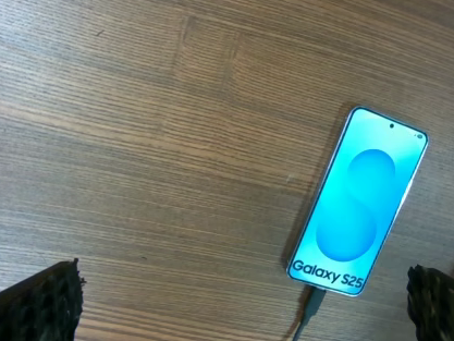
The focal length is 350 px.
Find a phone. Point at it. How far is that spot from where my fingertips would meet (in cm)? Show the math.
Where the fingertips would meet: at (248, 284), depth: about 9.5 cm
Phone: at (380, 147), depth: about 27.3 cm
Forward = object depth - fingertip depth = 27.3 - 9.5 = 17.8 cm
Right of the fingertips: about 10.0 cm
Down from the fingertips: about -4.3 cm
Straight-line distance = sqrt(forward^2 + right^2 + down^2) = sqrt(17.8^2 + 10.0^2 + (-4.3)^2) = 20.9 cm
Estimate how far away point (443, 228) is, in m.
0.31
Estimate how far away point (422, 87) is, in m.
0.28
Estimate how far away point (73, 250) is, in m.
0.26
